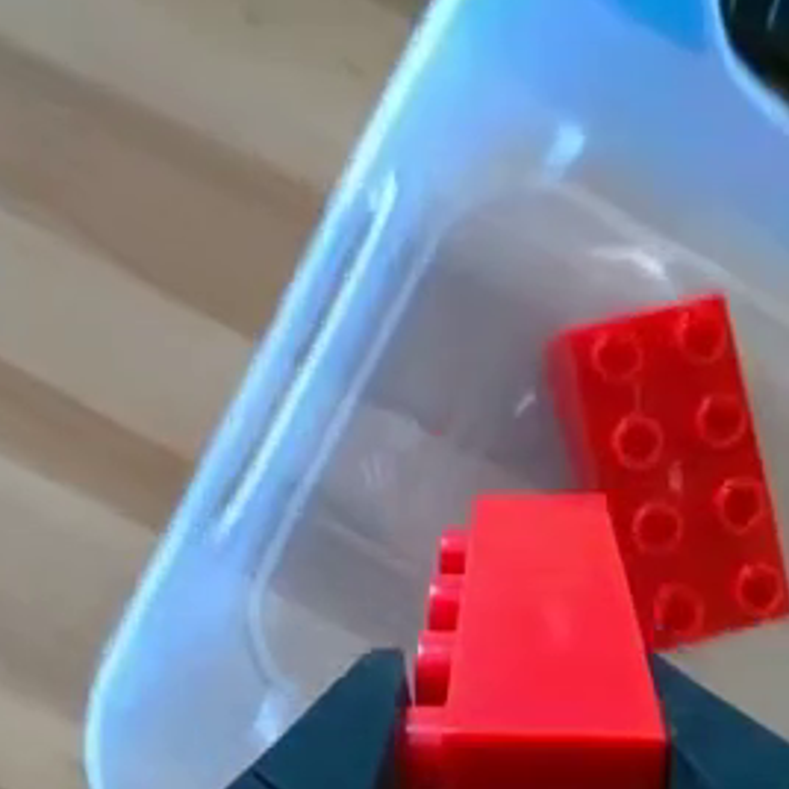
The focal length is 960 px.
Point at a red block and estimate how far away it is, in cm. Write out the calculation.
Pixel: (646, 366)
Opposite edges: (632, 315), (706, 636)
Size in the image = √((706 - 632)² + (636 - 315)²) = 329 px
True size ≈ 6.0 cm
Depth = focal length · true size / size in the image = 960 · 6.0 / 329 = 17.5 cm
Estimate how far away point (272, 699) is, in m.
0.202
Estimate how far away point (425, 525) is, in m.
0.203
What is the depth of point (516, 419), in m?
0.202
